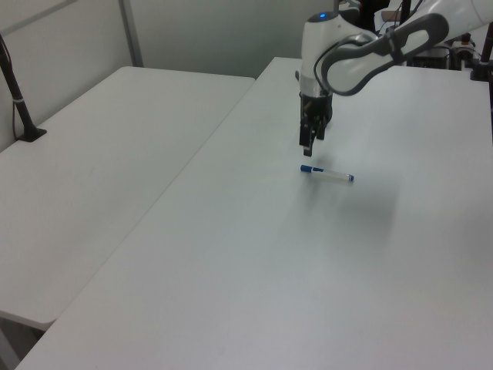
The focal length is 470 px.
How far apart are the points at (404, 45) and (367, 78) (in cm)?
9.5
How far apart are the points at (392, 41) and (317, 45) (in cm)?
18.6
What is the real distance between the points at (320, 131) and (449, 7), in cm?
47.9
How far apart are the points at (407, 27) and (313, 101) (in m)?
0.304
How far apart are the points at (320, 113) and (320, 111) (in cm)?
0.7
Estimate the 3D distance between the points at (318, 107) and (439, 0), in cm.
36.1
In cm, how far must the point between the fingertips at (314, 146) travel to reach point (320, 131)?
4.9
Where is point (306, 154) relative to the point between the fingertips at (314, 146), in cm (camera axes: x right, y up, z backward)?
-2.8, -2.3, 4.1
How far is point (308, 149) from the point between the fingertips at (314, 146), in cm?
6.1
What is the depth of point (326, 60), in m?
0.985
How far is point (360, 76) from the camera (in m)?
0.958
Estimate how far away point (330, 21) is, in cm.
101.7
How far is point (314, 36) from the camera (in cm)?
103.5
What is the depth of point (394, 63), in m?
0.929
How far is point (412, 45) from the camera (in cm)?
89.9
